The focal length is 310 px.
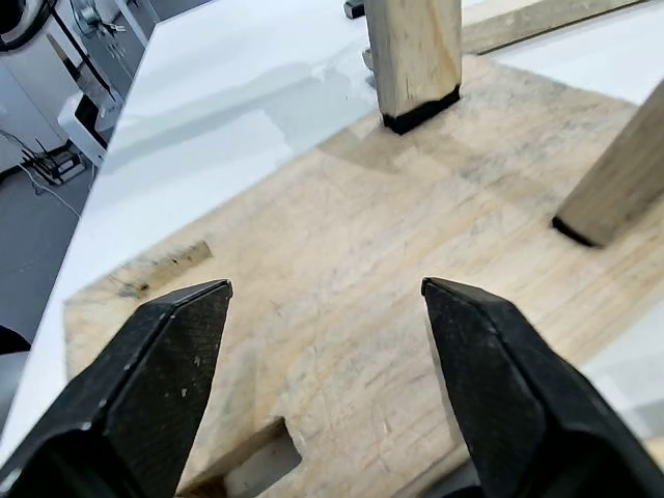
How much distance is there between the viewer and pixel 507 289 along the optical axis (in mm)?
106

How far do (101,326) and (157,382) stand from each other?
99 millimetres

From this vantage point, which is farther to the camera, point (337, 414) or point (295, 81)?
point (295, 81)

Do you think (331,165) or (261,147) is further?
(261,147)

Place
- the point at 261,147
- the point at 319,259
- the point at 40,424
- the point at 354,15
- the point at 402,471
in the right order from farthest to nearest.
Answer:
the point at 354,15
the point at 261,147
the point at 319,259
the point at 402,471
the point at 40,424

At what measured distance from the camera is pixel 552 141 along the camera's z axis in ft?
0.445

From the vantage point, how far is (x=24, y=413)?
0.146m

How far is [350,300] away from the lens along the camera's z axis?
0.397 feet

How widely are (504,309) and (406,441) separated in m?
0.048

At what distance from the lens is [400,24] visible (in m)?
0.148

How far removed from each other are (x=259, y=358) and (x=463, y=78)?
196mm

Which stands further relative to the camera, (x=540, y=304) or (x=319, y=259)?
(x=319, y=259)

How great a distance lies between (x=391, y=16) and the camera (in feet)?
0.478

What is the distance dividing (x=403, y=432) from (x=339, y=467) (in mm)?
21

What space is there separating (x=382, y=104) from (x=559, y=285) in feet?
0.424

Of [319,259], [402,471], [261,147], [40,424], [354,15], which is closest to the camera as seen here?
[40,424]

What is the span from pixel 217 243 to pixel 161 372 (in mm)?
107

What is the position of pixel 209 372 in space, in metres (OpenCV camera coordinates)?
(-0.032, 0.028, 0.084)

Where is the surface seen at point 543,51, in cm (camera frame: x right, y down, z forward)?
(13.7, -13.9, 20.0)

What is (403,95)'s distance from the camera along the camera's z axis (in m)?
0.167

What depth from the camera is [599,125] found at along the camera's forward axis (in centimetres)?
13.2

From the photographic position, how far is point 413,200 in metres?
0.141

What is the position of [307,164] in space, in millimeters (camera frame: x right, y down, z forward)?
(-12, -61, 183)
